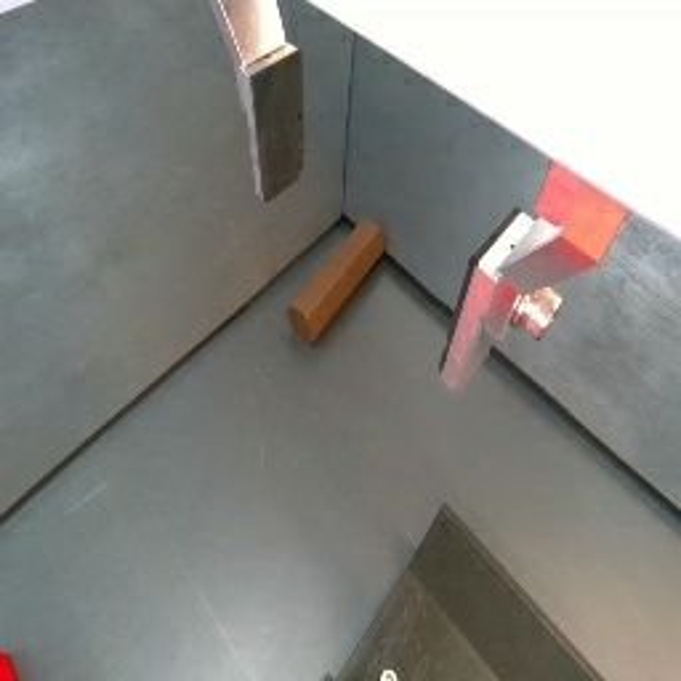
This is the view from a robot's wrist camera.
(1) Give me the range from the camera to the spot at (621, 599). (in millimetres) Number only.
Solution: 259
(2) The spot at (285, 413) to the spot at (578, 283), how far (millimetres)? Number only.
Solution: 230
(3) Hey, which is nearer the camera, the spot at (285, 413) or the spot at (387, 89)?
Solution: spot at (285, 413)
